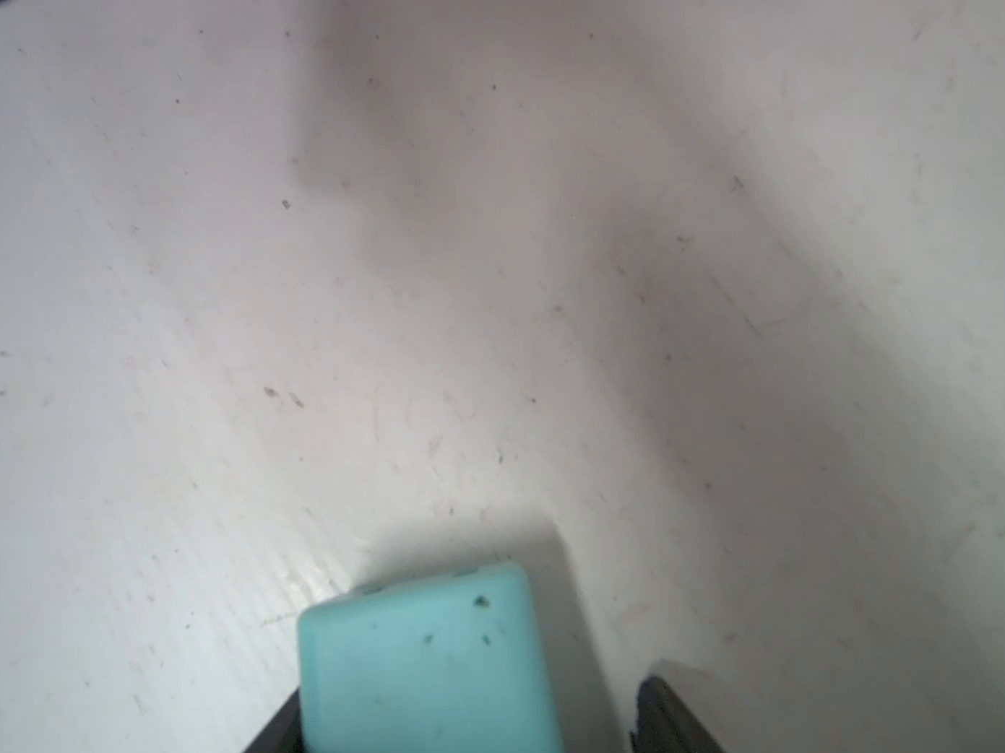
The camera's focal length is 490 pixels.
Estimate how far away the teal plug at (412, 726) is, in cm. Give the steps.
True size ≈ 3.9 cm
Edge pixels: (303, 738), (556, 712)
Size in the image = √((556 - 303)² + (738 - 712)²) = 254 px
Distance = focal length × true size / size in the image = 490 × 3.9 / 254 = 7.5 cm
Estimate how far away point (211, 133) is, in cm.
12.0
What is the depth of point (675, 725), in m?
0.079
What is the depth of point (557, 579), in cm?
10.0
